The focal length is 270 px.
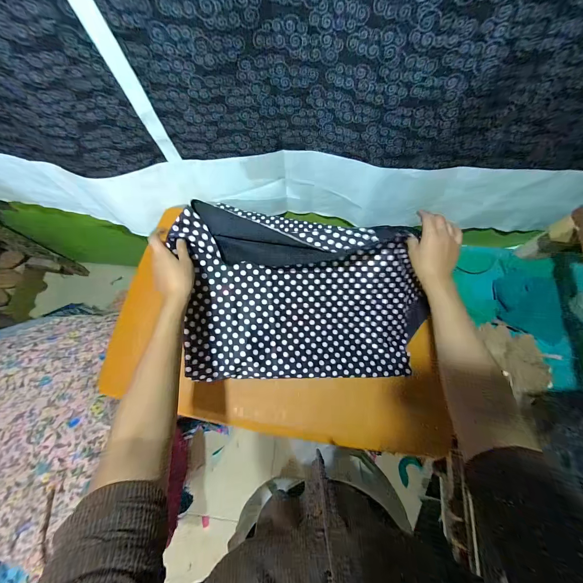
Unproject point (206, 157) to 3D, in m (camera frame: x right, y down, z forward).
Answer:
(-0.181, -0.286, 0.566)

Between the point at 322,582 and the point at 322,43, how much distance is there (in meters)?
0.598

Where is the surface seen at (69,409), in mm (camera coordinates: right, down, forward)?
(-519, 275, 622)

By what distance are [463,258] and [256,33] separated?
708 mm

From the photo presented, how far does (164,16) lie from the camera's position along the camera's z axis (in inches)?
13.17

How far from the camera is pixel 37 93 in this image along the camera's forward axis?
0.400 metres

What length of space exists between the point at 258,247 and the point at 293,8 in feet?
1.090

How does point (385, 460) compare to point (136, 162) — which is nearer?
point (136, 162)

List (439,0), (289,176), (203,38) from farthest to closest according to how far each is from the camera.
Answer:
(289,176), (203,38), (439,0)

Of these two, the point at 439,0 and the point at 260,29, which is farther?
the point at 260,29

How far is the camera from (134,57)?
0.380 metres

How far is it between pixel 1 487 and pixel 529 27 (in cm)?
118.0

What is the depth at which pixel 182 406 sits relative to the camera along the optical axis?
1.732 feet

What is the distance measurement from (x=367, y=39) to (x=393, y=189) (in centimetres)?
30.9

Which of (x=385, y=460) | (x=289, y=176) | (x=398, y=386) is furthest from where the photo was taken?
(x=385, y=460)

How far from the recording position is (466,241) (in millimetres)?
887

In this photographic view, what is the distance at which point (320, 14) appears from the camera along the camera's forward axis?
34.6 centimetres

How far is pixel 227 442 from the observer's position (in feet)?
3.747

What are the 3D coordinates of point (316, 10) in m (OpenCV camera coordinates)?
(0.033, -0.362, 0.343)

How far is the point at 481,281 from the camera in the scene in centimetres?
73.1

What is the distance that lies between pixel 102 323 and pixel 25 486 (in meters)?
0.414

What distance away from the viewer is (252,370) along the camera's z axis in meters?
0.523
